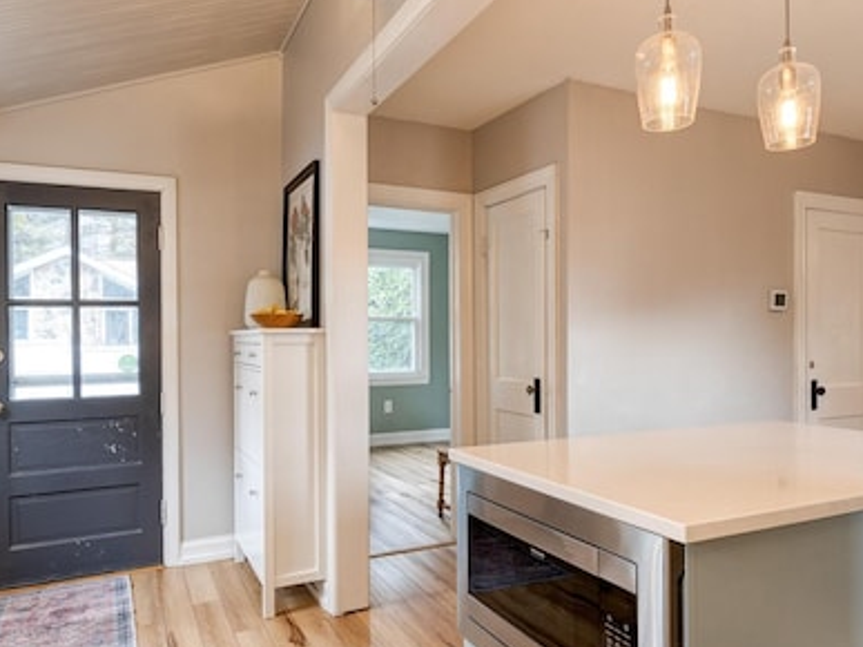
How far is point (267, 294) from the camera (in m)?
3.131
